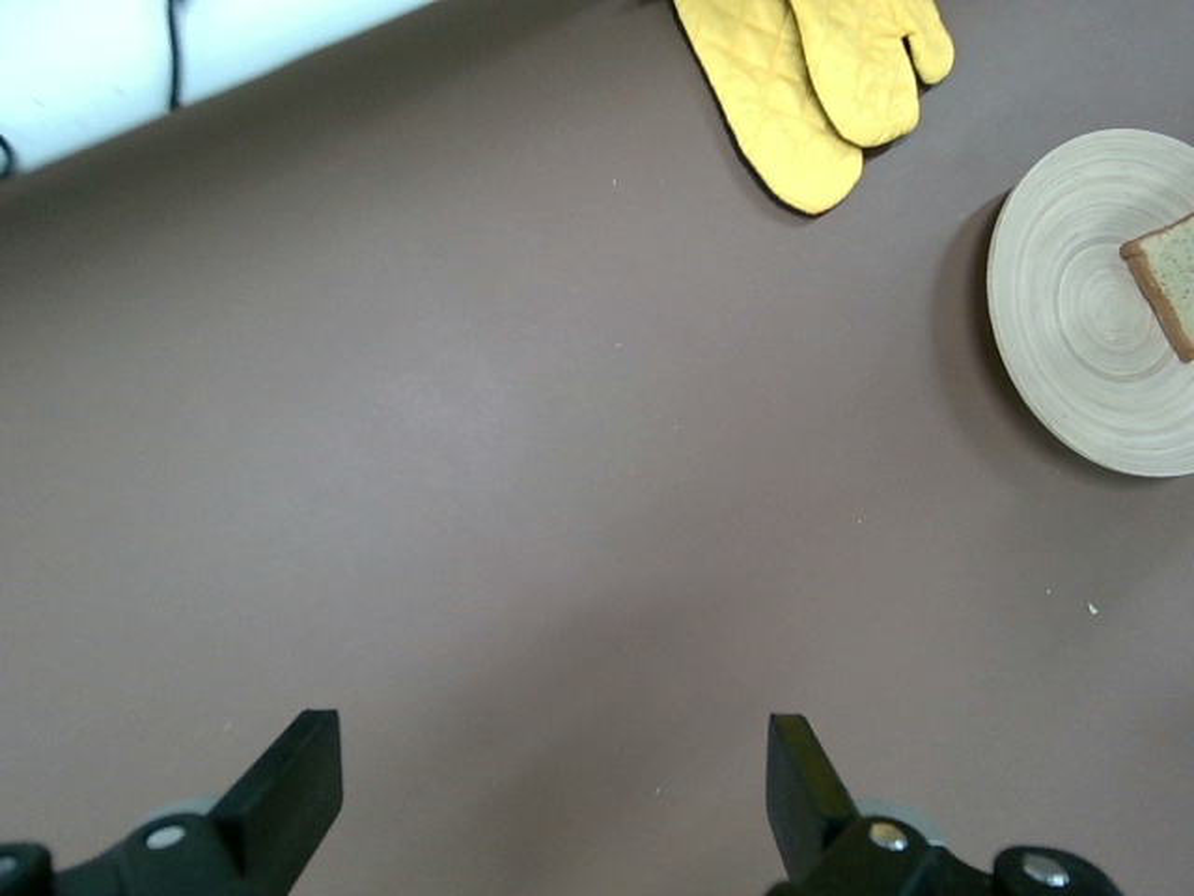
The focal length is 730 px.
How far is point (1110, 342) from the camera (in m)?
0.611
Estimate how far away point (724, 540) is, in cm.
54.6
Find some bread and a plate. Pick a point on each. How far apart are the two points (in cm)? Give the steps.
Bread: pixel (1159, 256), depth ≈ 59.9 cm
Plate: pixel (1092, 363), depth ≈ 60.3 cm
Difference in the image plane ≈ 10.3 cm
Depth difference = 60.3 − 59.9 = 0.4 cm
Distance = √(difference in the image plane² + depth difference²) = √(10.3² + 0.4²) = 10.3 cm
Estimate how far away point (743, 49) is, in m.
0.576
